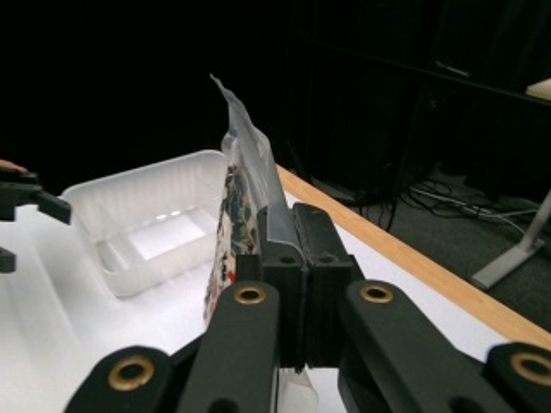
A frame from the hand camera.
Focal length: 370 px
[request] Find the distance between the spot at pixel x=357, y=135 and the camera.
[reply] 1.79 metres
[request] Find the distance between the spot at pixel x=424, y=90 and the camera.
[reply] 1.52 metres
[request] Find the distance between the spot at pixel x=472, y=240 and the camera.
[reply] 1.73 metres
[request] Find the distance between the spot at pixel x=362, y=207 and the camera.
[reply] 1.89 metres
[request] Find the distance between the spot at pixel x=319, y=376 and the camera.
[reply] 0.38 metres
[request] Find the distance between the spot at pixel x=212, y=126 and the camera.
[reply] 1.56 metres
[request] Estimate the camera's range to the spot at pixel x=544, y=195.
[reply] 1.92 metres
